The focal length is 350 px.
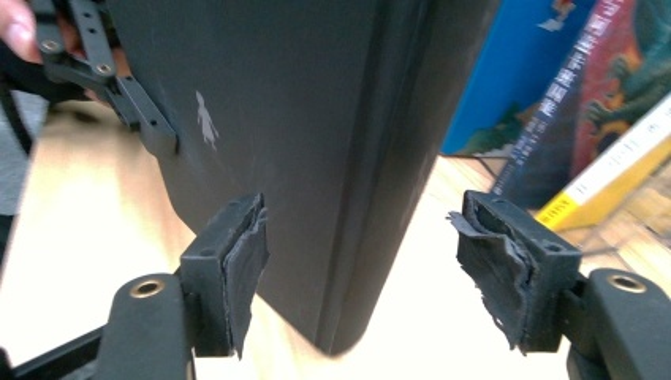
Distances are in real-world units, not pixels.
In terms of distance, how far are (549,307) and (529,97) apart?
0.267m

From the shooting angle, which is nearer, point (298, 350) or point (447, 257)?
point (298, 350)

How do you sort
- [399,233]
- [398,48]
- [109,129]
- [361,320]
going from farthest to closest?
[109,129] > [361,320] > [399,233] > [398,48]

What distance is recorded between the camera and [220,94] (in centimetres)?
12.9

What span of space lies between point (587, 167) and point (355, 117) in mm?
256

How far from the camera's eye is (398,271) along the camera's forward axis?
225mm

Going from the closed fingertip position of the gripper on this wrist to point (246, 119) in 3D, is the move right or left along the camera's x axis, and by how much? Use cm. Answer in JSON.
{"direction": "left", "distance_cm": 4.1}

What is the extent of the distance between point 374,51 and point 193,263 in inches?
2.32

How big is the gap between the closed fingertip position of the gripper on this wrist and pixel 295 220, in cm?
2.4

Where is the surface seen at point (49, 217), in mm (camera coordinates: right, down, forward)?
(-185, 18, 222)

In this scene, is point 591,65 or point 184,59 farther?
point 591,65

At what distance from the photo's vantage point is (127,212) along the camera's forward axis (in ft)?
0.761

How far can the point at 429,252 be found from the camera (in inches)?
9.39

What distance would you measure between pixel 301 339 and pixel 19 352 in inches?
5.35

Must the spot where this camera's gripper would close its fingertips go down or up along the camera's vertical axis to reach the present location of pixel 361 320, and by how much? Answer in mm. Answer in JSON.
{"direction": "down", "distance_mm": 55}

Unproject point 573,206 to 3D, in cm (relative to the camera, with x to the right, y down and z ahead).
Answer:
(16.0, 1.1, 22.8)

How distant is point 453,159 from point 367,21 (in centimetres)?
26.6

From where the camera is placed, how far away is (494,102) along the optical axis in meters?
0.284

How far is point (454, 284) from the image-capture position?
0.223m

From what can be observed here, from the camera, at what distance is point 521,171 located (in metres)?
0.245

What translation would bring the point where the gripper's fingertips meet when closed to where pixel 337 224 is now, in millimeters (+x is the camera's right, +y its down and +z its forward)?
(-8, 5, 3)

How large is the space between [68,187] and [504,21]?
327 mm

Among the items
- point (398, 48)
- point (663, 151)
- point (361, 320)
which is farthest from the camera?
point (663, 151)

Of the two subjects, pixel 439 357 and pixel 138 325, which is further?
pixel 439 357

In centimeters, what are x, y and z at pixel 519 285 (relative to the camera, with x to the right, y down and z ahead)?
(3.8, 2.0, 7.0)

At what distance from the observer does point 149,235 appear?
0.222m

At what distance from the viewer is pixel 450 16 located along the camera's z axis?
0.076 metres
